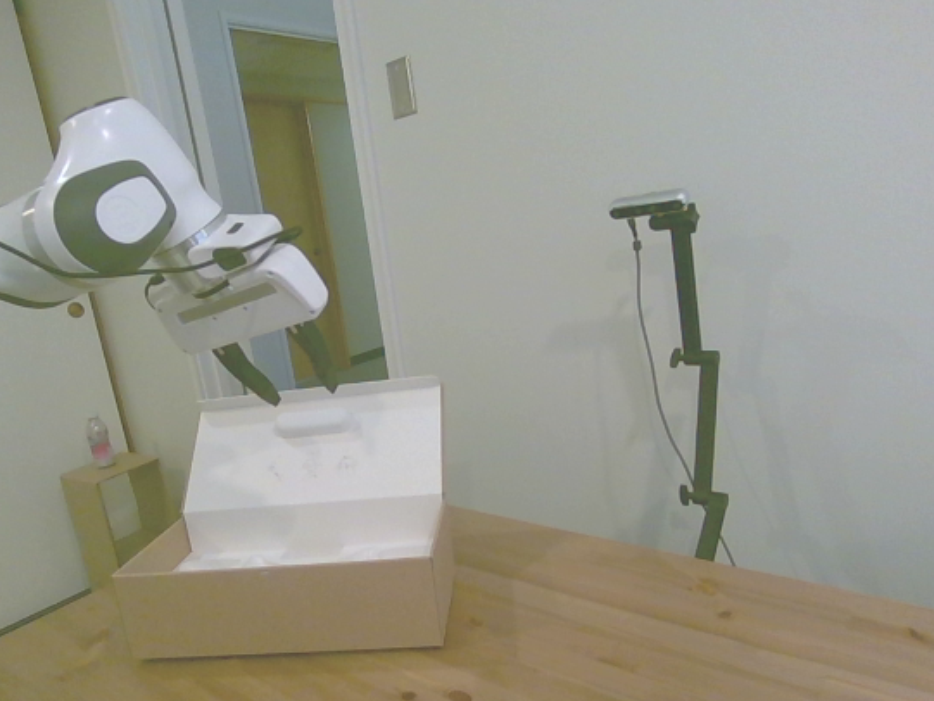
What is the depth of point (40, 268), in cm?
57.9
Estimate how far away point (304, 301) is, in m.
0.672
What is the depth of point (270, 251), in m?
0.661
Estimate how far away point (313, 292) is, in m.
0.676
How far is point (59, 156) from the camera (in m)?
0.577
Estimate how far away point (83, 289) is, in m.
0.607
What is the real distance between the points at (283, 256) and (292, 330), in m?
0.086
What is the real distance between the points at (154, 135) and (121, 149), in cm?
3.7
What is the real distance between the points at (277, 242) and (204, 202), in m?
0.076
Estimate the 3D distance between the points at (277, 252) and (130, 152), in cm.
14.9
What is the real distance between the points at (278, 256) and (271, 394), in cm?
19.9
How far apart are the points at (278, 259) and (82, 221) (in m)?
0.172
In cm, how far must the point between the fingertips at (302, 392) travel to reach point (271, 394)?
4.1
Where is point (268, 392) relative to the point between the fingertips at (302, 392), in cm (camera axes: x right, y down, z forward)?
-4.2, 0.0, 0.8
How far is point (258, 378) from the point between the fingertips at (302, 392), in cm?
5.4
